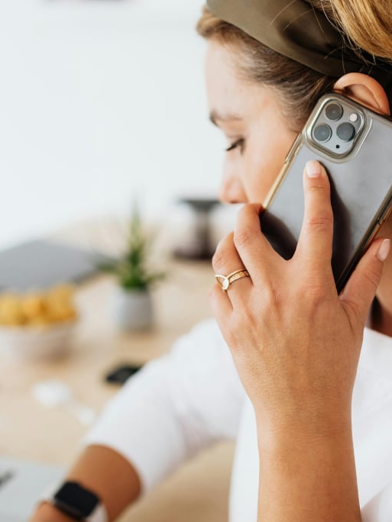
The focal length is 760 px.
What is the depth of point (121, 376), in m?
1.317
